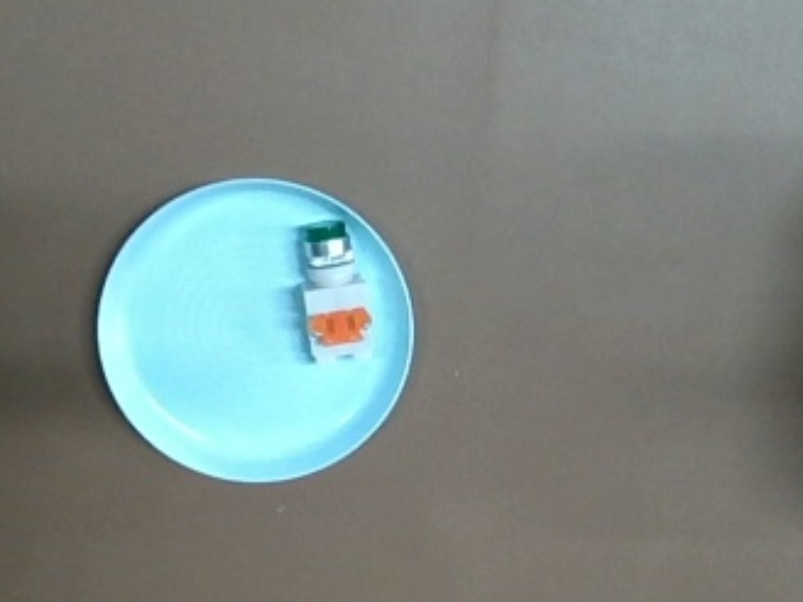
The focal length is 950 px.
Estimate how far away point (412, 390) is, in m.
0.582
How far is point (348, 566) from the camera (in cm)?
61.0
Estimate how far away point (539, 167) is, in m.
0.551
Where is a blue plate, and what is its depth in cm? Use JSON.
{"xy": [194, 341], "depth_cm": 56.6}
